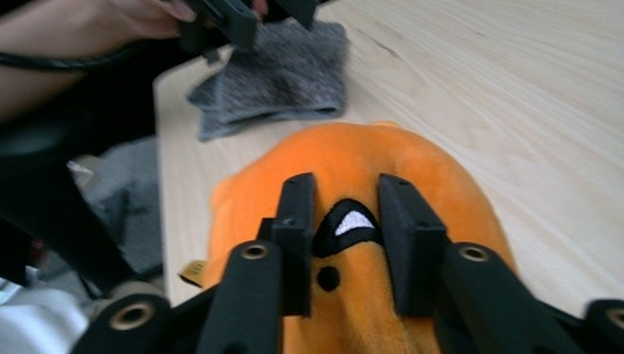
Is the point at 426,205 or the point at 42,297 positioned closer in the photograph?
the point at 426,205

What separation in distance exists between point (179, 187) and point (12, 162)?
0.16 metres

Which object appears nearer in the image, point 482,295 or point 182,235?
point 482,295

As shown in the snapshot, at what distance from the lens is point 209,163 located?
0.981 feet

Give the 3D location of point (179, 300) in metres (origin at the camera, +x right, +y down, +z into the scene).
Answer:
(-0.086, 0.081, 0.211)

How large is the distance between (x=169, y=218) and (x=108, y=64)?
6.78 inches

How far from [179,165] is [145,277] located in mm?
204

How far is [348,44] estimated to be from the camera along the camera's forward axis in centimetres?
37.9

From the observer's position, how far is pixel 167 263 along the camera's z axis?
9.24 inches

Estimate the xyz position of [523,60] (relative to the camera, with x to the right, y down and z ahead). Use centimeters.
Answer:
(18.5, -10.2, 28.1)

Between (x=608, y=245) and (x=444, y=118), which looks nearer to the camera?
(x=608, y=245)

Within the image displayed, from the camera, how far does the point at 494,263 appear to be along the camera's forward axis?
2.44 inches

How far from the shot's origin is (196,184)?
284mm

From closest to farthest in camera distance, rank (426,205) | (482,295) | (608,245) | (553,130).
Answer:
(482,295), (426,205), (608,245), (553,130)

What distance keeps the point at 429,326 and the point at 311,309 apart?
27 mm

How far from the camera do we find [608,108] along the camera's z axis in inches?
8.87

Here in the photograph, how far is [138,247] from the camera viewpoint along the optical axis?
46.16 inches

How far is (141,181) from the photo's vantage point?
1.43 metres

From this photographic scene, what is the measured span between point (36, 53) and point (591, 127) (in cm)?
44.4

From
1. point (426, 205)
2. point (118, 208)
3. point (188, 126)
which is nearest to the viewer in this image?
point (426, 205)

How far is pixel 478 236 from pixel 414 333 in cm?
3.6

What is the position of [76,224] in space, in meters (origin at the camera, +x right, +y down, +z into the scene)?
(-0.287, 0.058, 0.394)

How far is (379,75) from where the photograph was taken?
0.32 meters
